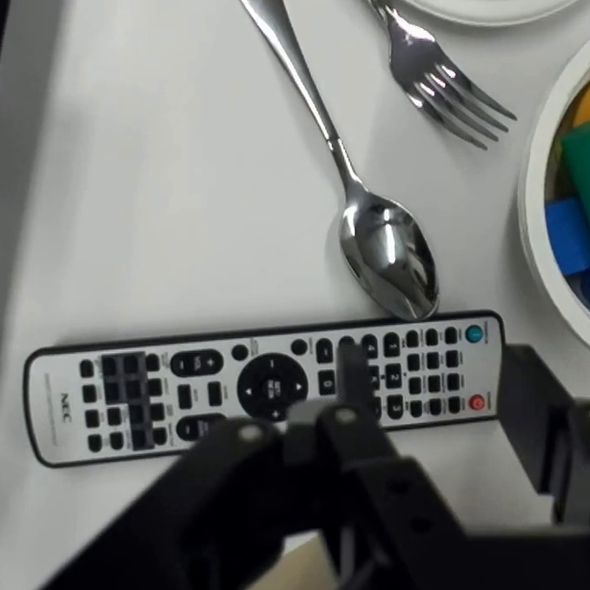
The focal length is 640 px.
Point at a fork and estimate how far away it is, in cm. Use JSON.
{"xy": [441, 92], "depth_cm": 28.5}
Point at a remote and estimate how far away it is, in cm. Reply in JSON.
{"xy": [125, 398], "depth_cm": 26.7}
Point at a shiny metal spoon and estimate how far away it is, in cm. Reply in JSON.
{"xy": [387, 255], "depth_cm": 27.0}
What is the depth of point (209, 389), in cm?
27.0
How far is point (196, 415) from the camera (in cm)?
27.1
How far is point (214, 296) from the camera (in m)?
0.288
